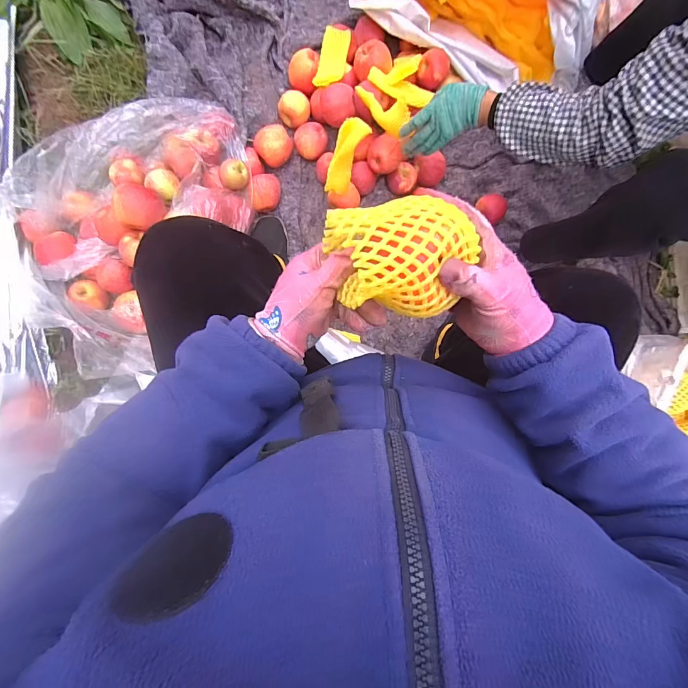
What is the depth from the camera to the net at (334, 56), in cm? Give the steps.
Opposite edges: (337, 26), (321, 87)
Physical span across the line of sight: about 14.2 cm
Span in the image = sqrt((337 - 321)^2 + (87 - 26)^2) = 63 px
Focal length: about 350 px
Depth = focal length * physical span / span in the image = 350 * 14.2 / 63 = 78.9 cm
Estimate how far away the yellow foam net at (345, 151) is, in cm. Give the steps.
Opposite edges: (360, 118), (328, 193)
Physical span across the line of sight: about 17.1 cm
Span in the image = sqrt((360 - 328)^2 + (193 - 118)^2) = 82 px
Depth = focal length * physical span / span in the image = 350 * 17.1 / 82 = 73.0 cm
